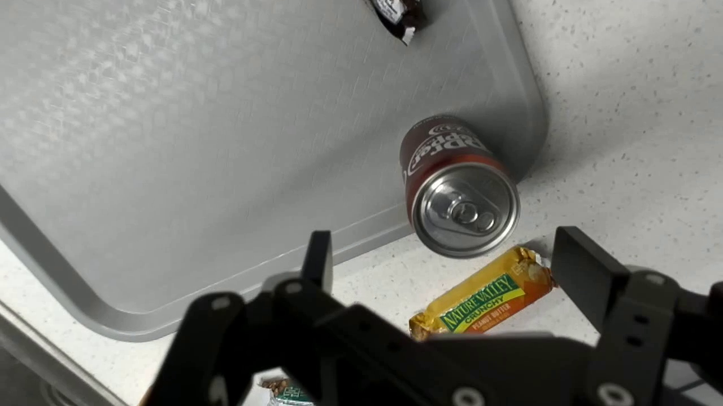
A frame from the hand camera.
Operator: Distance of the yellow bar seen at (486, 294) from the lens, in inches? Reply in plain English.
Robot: The yellow bar seen at (486, 294) sits about 13 inches away.
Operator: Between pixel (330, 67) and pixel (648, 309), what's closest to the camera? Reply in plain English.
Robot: pixel (648, 309)
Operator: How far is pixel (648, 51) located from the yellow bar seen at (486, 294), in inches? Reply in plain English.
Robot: Around 8 inches.
